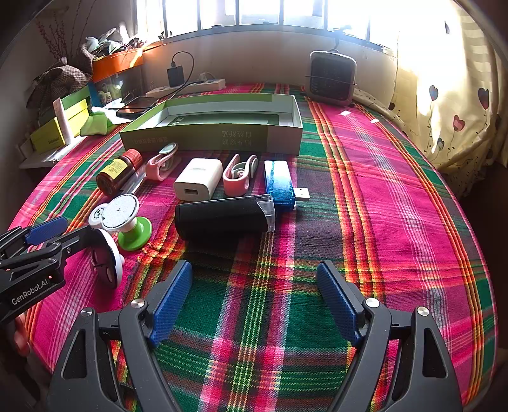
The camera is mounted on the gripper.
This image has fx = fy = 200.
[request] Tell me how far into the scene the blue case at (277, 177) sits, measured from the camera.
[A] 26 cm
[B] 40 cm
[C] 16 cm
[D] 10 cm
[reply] [C]
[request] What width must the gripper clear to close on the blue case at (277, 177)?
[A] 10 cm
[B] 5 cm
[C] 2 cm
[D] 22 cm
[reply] [C]
